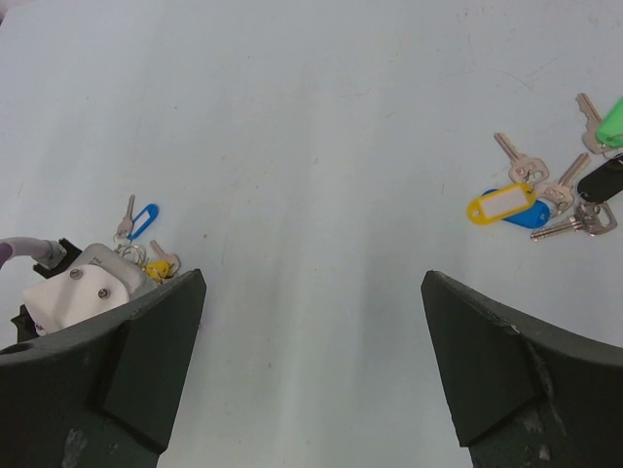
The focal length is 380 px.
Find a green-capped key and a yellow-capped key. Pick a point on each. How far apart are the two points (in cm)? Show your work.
Green-capped key: at (608, 134), depth ~ 27.4 cm
Yellow-capped key: at (513, 199), depth ~ 28.1 cm
Offset across the image ~ 8.2 cm
Depth offset = 28.1 - 27.4 = 0.7 cm
Distance = sqrt(offset across the image**2 + depth offset**2) = sqrt(8.2**2 + 0.7**2) = 8.2 cm
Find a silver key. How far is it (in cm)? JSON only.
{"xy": [529, 170], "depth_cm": 28.8}
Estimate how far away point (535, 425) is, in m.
0.07
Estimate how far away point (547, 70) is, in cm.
30.8
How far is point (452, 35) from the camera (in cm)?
35.1
